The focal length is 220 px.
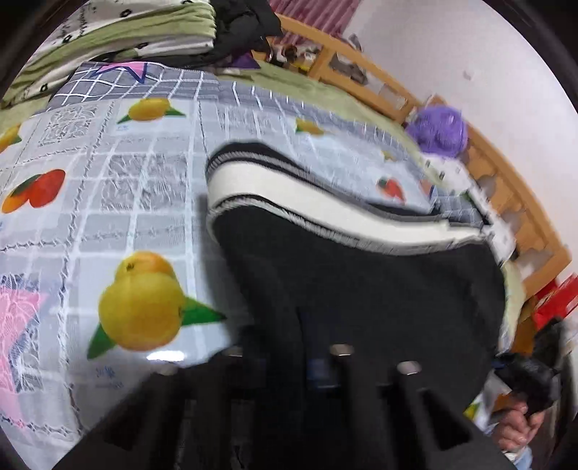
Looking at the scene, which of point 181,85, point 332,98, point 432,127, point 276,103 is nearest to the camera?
point 181,85

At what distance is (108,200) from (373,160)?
42.9 cm

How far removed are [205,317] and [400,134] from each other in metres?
1.23

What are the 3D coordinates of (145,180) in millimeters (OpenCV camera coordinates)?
(-115, -59, 151)

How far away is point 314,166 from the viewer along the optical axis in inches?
10.64

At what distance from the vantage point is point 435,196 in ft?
1.51

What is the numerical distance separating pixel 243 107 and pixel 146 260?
0.28m

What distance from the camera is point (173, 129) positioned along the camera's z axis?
0.646 ft

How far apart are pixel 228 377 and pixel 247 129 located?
0.27 metres

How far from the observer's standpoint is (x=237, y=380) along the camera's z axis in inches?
2.68

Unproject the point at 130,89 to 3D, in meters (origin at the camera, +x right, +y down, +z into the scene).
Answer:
(-0.263, -0.276, 0.233)

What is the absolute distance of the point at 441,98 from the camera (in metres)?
0.92

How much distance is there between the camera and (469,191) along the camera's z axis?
2.438 feet

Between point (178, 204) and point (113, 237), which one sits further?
point (178, 204)

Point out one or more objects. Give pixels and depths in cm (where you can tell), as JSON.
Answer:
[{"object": "fruit-print cover", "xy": [108, 216], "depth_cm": 12.0}, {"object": "wooden bed rail", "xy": [506, 188]}]

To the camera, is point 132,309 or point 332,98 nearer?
point 132,309

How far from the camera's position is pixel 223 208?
130 mm

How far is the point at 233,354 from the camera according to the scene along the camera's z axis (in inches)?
3.13
